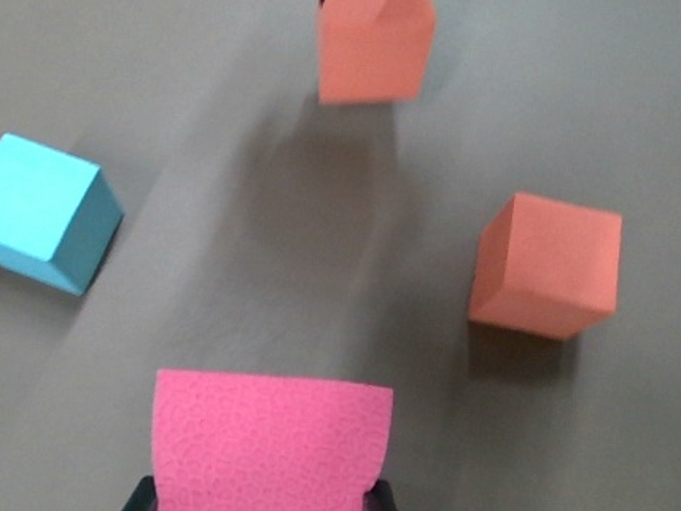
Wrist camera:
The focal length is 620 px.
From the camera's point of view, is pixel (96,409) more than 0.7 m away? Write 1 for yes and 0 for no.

0

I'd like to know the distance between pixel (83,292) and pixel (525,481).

0.286 m

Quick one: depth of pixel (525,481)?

0.353 m

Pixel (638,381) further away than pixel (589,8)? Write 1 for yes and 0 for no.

0

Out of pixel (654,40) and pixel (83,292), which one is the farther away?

pixel (654,40)

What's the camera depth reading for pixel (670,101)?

0.465 m

